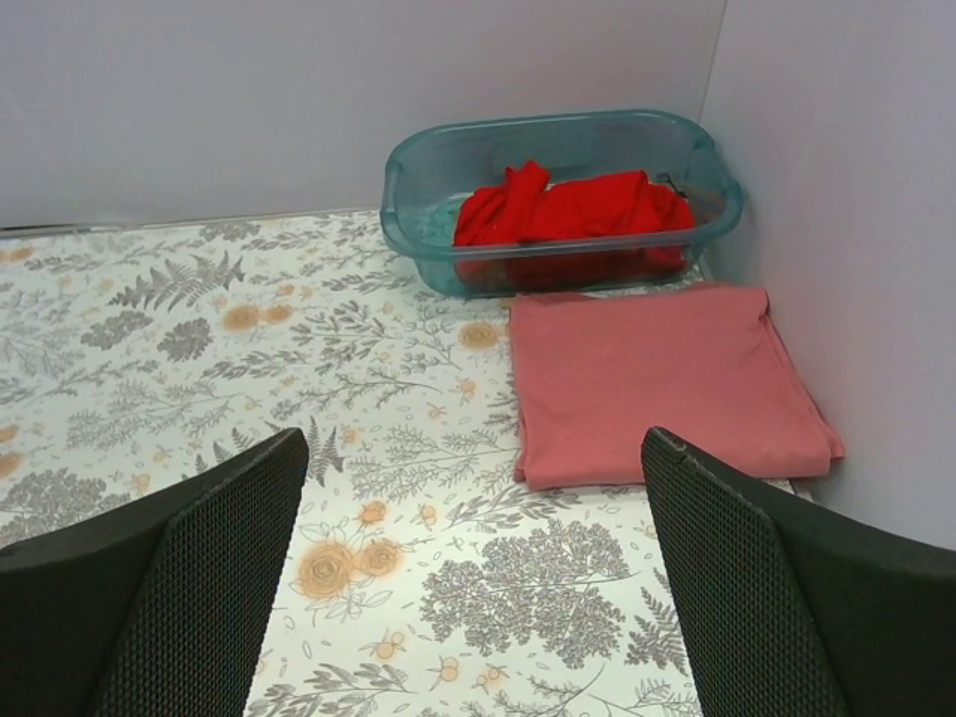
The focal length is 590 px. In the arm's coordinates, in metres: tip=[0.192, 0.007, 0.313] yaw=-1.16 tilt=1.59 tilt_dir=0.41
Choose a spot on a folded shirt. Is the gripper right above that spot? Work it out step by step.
Folded shirt: pixel (657, 389)
Where the gripper would land: (511, 701)
Offset right in the image ~ 0.133 m
Offset up in the image ~ 0.233 m
Image right, in the arm's axes = (cos(yaw), sin(yaw)) = (cos(-1.16), sin(-1.16)) = (0.399, -0.917)
Image up, in the arm's axes = (-sin(yaw), cos(yaw)) = (0.917, 0.399)
Move = offset right * image right + offset up * image up = 0.133 * (0.399, -0.917) + 0.233 * (0.917, 0.399) = (0.267, -0.029) m
Target = tip + move = (0.192, 0.007) + (0.267, -0.029) = (0.459, -0.022) m
Length of the move = sqrt(0.267**2 + (-0.029)**2) = 0.269 m
Lined up (within 0.02 m)? 0.269 >= 0.02, so no
